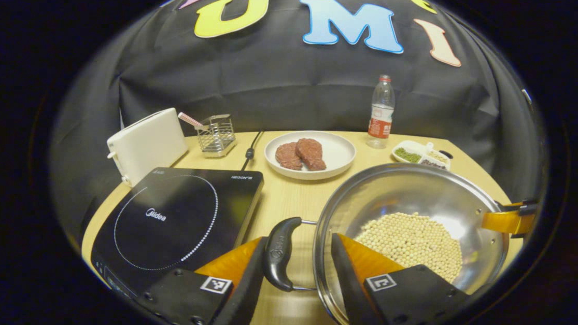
Compute the depth of the surface at 396,74 in camera coordinates. Tell me briefly.
=> It's 15.8 inches away.
Based on this photo, what's the distance between the surface at 365,166 and the surface at 252,56? Tell me briefly.
=> About 20.3 inches.
Estimate depth: the surface at 333,75. Tell me briefly.
=> Roughly 17.6 inches from the viewpoint.
At what distance from the camera does the surface at 365,166 appear? Tell me briefly.
=> The surface at 365,166 sits about 13.7 inches away.
In this picture, how far from the camera is the surface at 344,62? Tell me briefly.
=> I'd estimate 16.5 inches.
